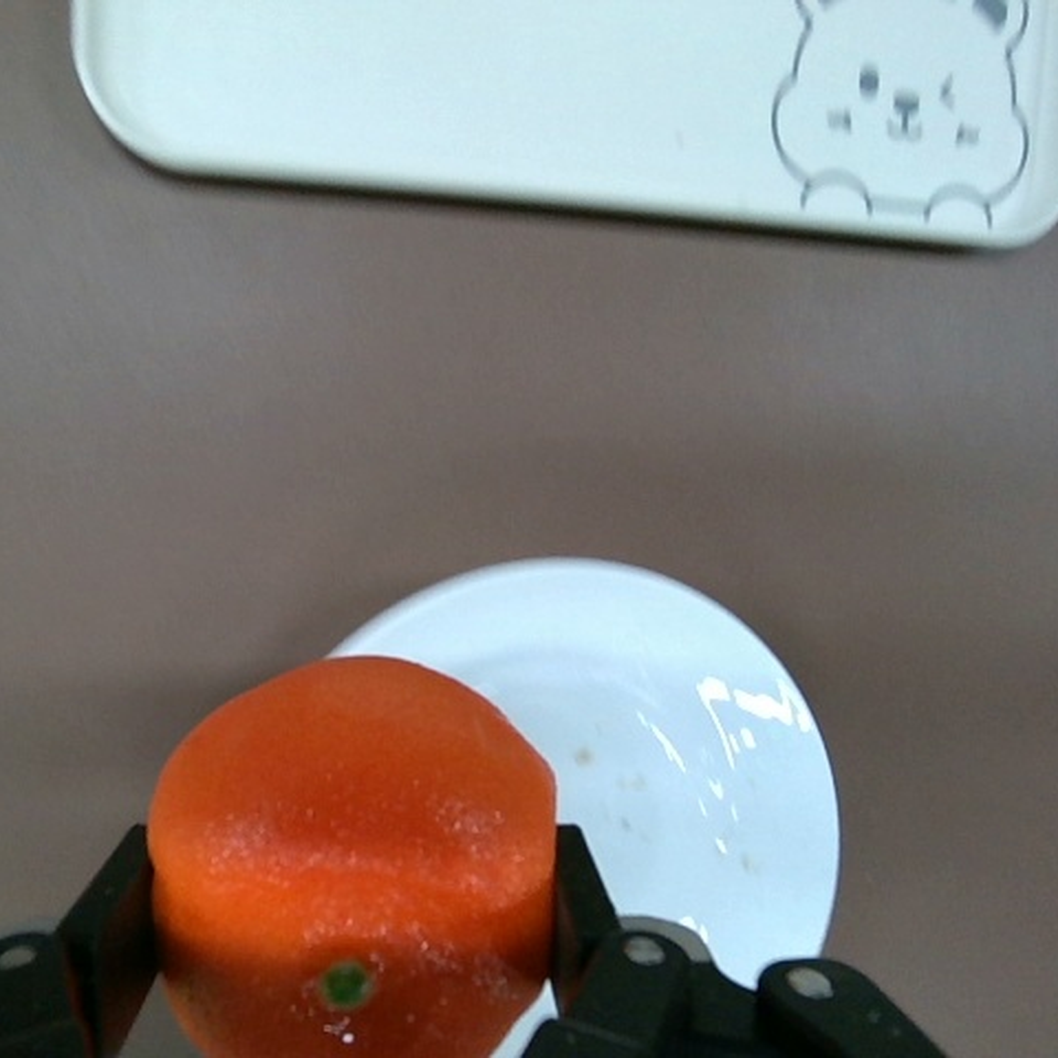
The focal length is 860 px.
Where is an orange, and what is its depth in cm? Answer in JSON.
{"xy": [351, 838], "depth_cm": 12.8}
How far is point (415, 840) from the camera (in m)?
0.128
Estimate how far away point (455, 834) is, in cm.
13.0
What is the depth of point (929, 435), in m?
0.350
